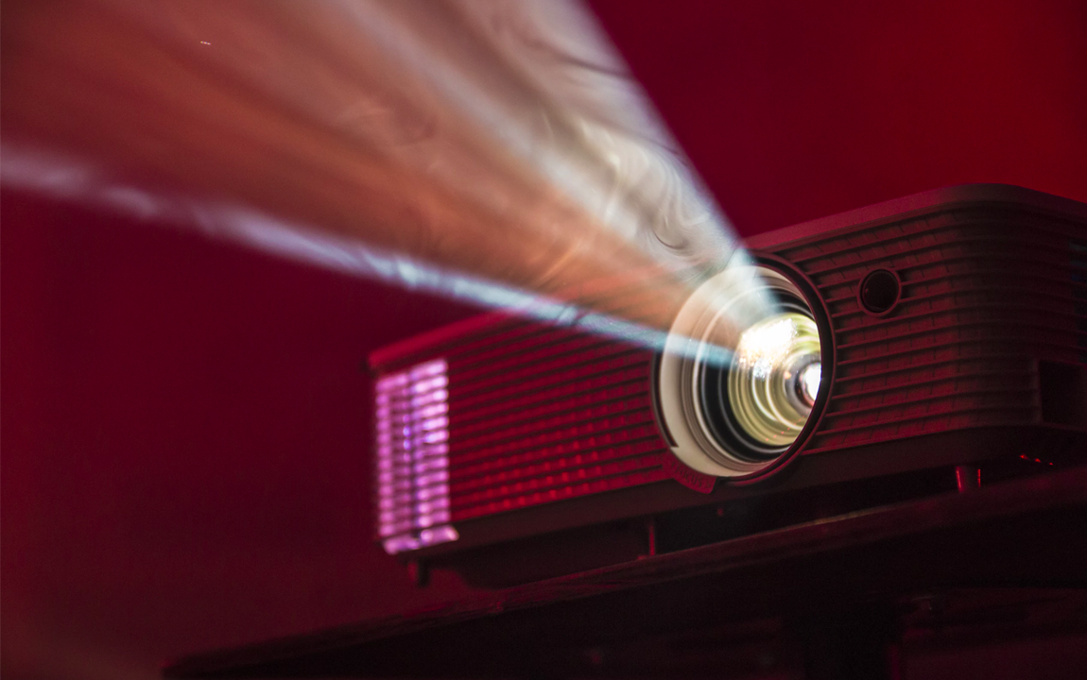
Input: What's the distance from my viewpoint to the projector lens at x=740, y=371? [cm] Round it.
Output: 59 cm
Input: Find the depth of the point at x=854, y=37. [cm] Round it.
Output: 77 cm
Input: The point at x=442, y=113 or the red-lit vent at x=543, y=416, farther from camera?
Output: The point at x=442, y=113
